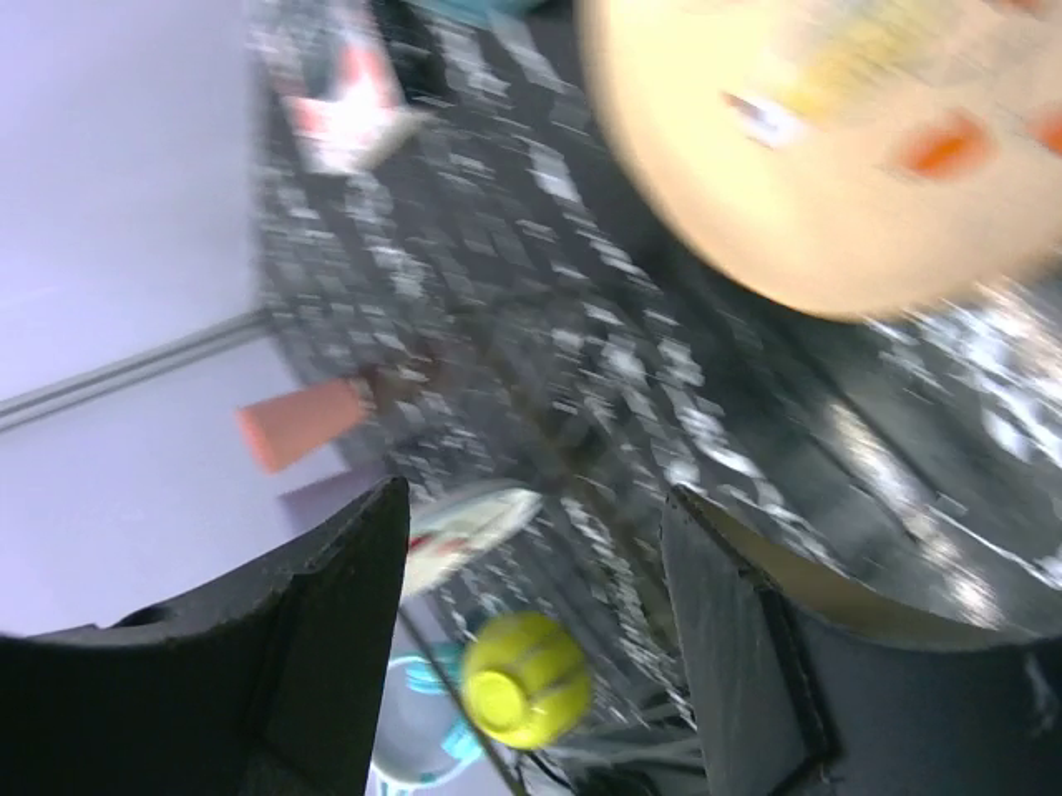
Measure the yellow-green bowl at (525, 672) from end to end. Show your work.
True size ≈ 10.2 cm
Edge pixels: (479, 636), (571, 727)
Apparent size = √((571 - 479)² + (727 - 636)²) = 129 px
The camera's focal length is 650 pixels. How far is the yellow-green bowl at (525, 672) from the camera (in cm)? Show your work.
Distance from the camera = focal length × true size / apparent size = 650 × 10.2 / 129 = 51.4 cm
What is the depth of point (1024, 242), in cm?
19.8
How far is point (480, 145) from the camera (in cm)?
40.9
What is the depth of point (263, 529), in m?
0.918
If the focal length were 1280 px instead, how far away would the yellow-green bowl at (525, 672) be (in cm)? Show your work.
Distance from the camera = focal length × true size / apparent size = 1280 × 10.2 / 129 = 101.2 cm
